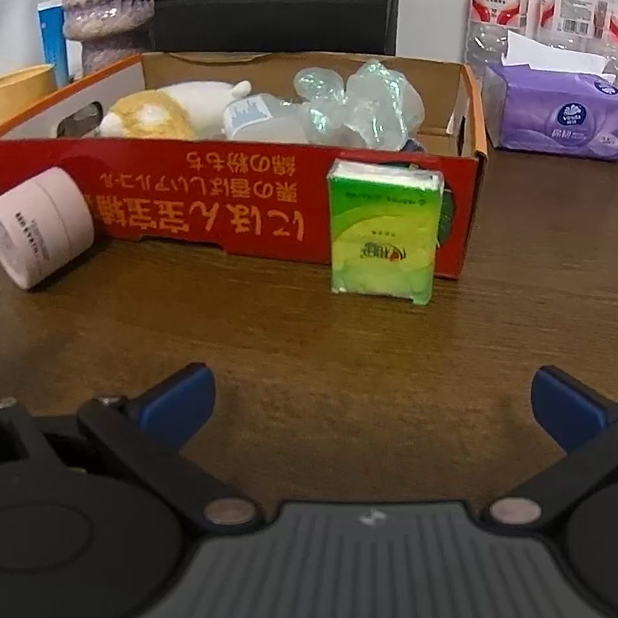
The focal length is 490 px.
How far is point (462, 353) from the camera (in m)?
0.216
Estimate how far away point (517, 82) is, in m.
0.400
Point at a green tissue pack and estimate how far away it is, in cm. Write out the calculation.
Pixel: (384, 233)
Edges: (329, 224), (436, 238)
Size in the image = √((436 − 329)² + (238 − 224)²) = 108 px
Physical size ≈ 4.9 cm
Distance = focal length × physical size / size in the image = 490 × 4.9 / 108 = 22.2 cm
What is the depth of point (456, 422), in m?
0.184
